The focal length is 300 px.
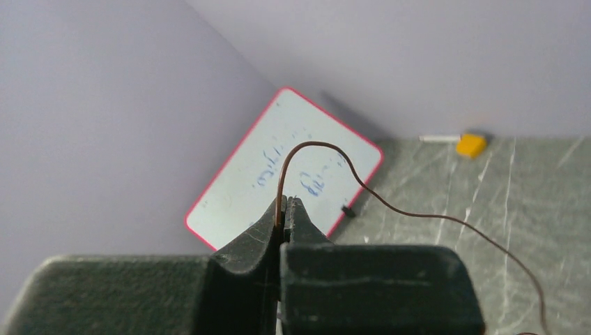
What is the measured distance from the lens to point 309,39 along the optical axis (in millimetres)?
631

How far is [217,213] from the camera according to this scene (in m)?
0.710

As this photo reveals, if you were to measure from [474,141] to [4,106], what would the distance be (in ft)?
2.963

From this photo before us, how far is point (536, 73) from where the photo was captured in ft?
1.413

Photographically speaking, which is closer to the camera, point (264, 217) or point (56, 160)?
point (264, 217)

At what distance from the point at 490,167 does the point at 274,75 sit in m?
0.565

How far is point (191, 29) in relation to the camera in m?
0.752

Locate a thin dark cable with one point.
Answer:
(394,209)

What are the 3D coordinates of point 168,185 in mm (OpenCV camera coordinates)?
(-326, 47, 742)

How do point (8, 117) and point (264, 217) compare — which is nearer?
point (264, 217)

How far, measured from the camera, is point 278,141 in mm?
722

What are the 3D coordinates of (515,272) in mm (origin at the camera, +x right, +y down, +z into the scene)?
(308, 153, 430)

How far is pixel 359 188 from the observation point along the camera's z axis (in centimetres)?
69.5

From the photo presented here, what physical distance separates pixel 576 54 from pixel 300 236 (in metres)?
0.487

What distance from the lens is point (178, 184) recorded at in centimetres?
75.4

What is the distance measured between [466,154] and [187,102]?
64.5 cm

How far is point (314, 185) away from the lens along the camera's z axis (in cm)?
70.2

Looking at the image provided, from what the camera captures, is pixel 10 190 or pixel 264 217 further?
pixel 10 190
